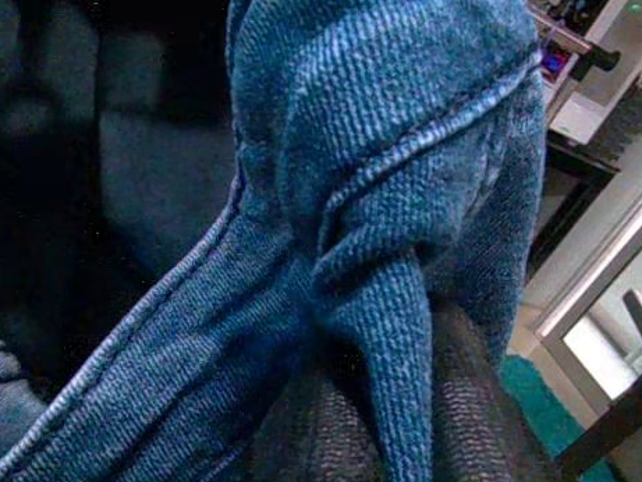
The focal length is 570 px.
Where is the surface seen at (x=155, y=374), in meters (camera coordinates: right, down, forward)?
(-0.028, 0.022, 0.094)

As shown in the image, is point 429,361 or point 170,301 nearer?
point 429,361

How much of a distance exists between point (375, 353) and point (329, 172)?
0.076 ft

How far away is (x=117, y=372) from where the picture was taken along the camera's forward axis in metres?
0.09

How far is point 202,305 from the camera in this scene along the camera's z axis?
0.10 meters

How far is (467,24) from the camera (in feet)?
0.24

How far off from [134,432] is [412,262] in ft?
0.18

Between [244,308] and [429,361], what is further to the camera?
[244,308]

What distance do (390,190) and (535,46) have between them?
1.31 inches

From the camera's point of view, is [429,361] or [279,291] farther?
[279,291]

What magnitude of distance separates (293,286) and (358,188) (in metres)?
0.03

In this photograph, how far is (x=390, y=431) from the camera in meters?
0.06

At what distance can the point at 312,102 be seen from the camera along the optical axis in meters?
0.07

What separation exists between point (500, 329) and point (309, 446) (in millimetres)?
67

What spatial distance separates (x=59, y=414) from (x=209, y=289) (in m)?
0.03

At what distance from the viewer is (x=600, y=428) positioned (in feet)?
2.33

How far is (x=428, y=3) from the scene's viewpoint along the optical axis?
0.07 metres

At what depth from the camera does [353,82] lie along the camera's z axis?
0.228 feet

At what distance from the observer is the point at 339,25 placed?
0.233 feet

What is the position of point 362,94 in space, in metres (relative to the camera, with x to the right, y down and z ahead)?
(0.005, -0.018, 0.069)

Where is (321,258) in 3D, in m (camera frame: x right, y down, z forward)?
(0.000, 0.002, 0.075)
